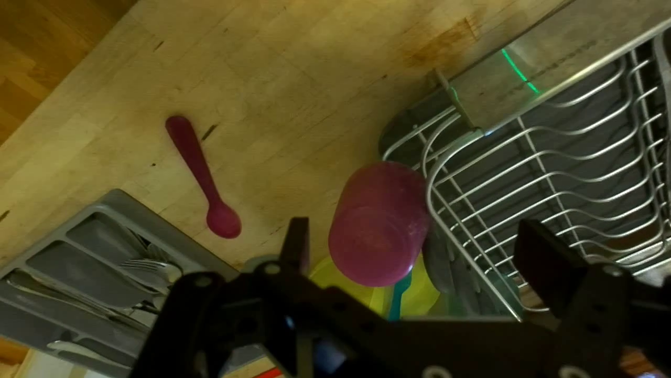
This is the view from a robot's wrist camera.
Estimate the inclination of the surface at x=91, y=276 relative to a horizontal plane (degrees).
74 degrees.
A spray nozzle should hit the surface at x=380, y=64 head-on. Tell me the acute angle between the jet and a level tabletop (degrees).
90 degrees.
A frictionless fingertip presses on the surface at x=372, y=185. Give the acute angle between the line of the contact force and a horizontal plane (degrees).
13 degrees.
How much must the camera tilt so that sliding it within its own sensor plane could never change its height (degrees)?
40 degrees.
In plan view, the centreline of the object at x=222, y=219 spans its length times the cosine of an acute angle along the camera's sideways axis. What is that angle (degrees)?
79 degrees.
